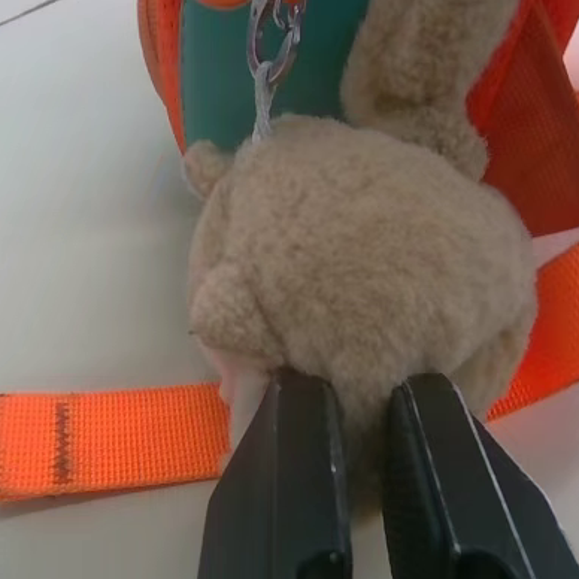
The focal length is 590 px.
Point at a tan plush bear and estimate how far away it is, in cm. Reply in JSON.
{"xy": [357, 249], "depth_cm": 8.4}
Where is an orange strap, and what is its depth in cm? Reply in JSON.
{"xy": [102, 442], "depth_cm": 13.3}
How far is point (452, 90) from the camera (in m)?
0.101
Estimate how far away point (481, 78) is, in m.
0.107
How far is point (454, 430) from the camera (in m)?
0.071
